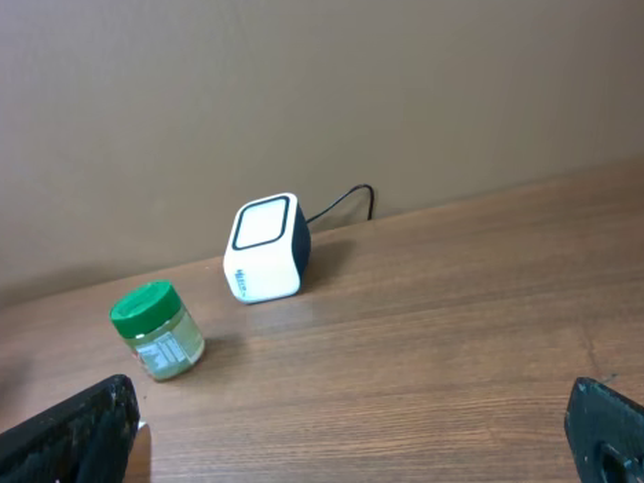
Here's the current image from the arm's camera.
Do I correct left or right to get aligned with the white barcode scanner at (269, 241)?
left
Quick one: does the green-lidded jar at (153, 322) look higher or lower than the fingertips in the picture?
higher
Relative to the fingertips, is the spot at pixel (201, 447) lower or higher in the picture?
lower
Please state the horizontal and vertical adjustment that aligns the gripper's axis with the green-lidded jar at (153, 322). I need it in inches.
7.6 in left; 7.3 in down
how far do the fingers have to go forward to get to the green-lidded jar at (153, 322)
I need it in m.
0.280 m
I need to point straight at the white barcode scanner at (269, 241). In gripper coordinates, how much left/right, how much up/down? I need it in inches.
3.9 in left; 6.1 in down
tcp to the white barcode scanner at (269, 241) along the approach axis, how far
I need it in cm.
40.0 cm
